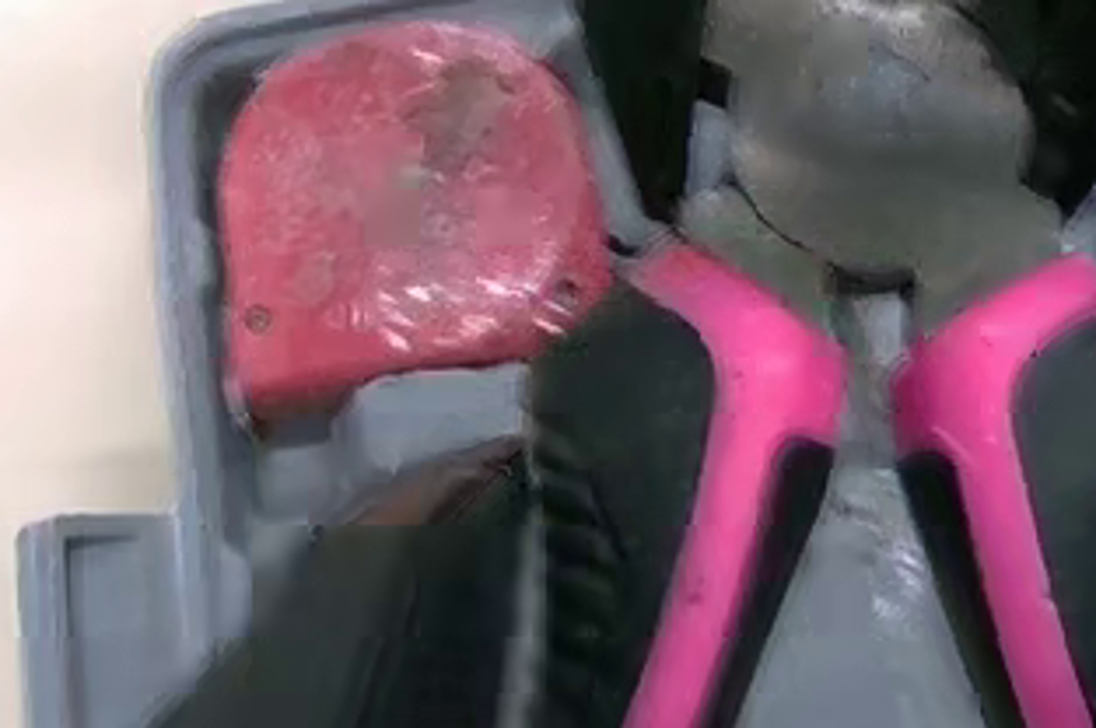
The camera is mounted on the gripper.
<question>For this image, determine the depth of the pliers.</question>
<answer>about 0.098 meters</answer>
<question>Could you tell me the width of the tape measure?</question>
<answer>about 0.060 meters</answer>
